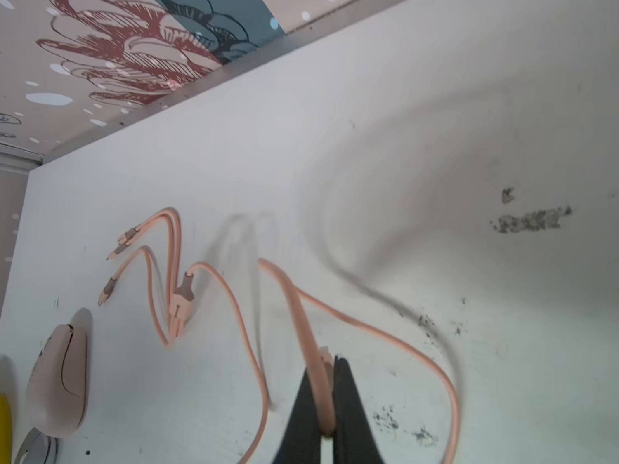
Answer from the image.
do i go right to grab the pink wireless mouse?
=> Nope.
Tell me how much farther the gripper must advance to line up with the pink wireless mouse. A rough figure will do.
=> 12 centimetres.
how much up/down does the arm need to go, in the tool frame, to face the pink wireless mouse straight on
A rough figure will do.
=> 20 centimetres down.
